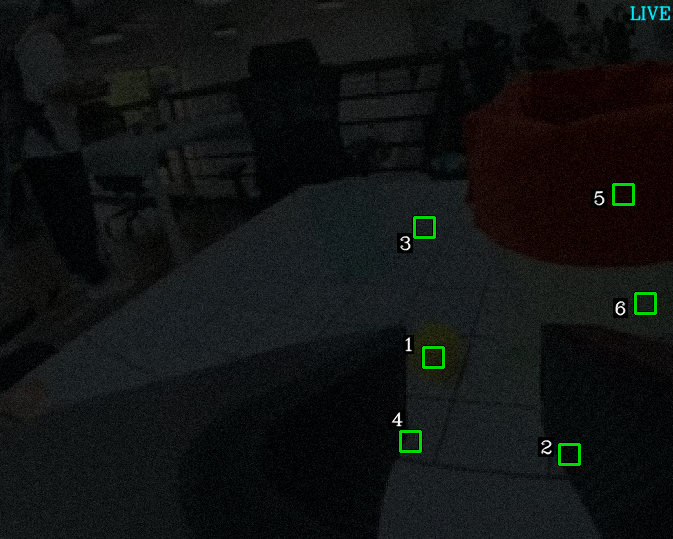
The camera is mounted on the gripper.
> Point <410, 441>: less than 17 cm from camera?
No.
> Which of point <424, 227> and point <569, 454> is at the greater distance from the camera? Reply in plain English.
It's point <424, 227>.
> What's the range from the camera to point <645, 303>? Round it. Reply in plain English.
Point <645, 303> sits about 15 cm away.
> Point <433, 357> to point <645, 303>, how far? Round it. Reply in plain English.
approx 16 cm
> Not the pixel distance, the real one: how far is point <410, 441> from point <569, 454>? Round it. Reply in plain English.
Approximately 19 cm.
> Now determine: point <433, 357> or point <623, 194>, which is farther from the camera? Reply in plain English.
Point <433, 357> is deeper.
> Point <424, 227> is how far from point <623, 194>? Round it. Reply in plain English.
I get 39 cm.
